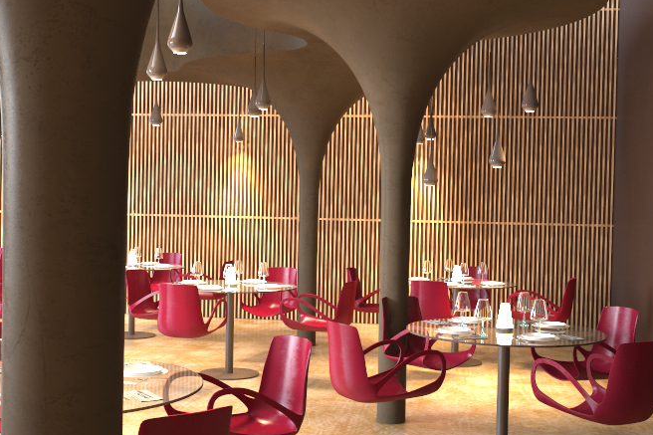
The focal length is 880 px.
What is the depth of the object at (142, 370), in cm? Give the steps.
Endpoints: (123, 373), (166, 370)
Real size ≈ 25.8 cm
Size in the image = sqrt((166 - 123)^2 + (373 - 370)^2) = 43 px
Distance = focal length * real size / size in the image = 880 * 25.8 / 43 = 528.0 cm
